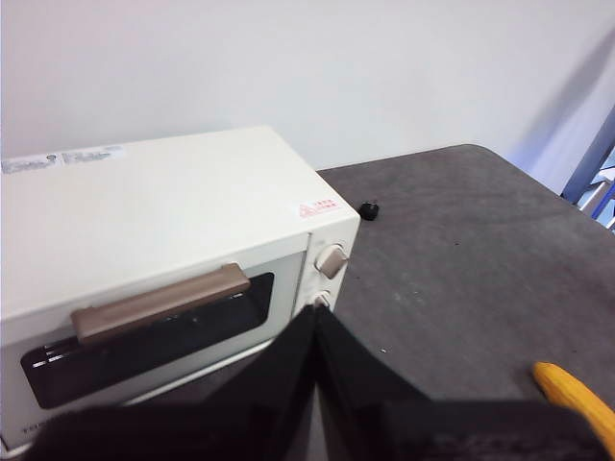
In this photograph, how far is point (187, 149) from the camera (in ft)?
1.655

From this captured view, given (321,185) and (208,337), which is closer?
(208,337)

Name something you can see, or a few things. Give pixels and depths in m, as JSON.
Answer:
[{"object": "cream Toshiba oven", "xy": [173, 240], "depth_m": 0.385}, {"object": "yellow corn cob", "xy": [577, 399], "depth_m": 0.528}]

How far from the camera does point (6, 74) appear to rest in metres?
0.530

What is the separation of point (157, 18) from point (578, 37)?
3.313 ft

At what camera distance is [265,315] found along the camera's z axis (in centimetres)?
48.7

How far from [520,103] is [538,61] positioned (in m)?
0.108

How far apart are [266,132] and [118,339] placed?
1.006ft

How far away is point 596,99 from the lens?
1.333 metres

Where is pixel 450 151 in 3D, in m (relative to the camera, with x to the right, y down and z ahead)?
(0.330, -0.196, 1.070)

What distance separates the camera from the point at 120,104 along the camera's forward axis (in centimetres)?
62.0

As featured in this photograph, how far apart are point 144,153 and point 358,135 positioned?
20.34 inches

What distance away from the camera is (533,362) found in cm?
60.8

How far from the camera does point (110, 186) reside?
429 millimetres

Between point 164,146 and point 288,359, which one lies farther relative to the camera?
point 164,146

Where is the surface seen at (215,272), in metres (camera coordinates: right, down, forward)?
(-0.087, 0.036, 0.381)

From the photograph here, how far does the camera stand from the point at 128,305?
34.1 cm

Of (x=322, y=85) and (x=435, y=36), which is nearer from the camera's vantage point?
(x=322, y=85)
